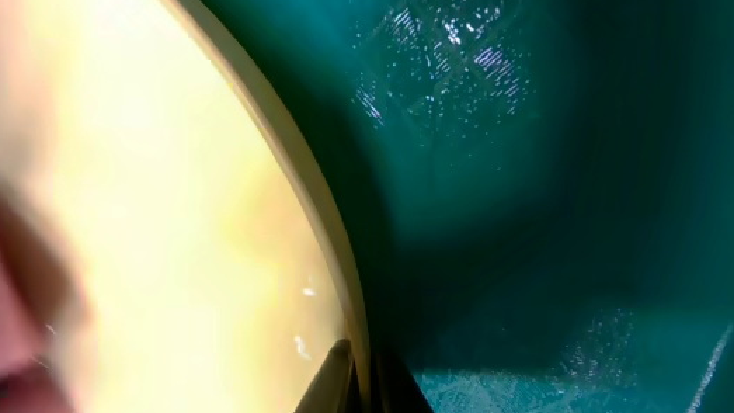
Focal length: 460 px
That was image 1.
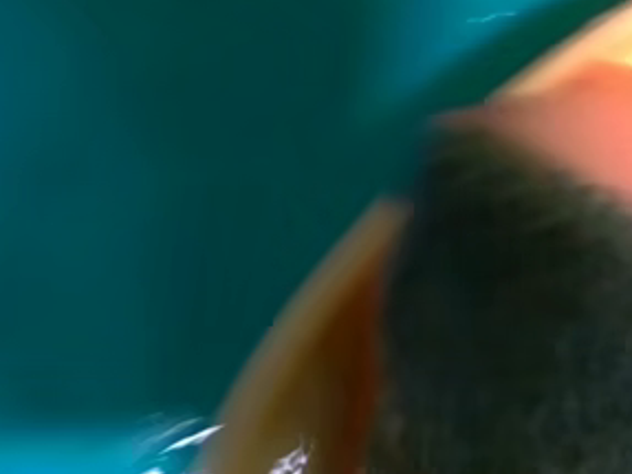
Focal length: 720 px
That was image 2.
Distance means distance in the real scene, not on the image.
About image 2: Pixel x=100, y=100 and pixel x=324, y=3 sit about 0.025 metres from each other.
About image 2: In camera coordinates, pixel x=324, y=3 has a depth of 0.076 metres.
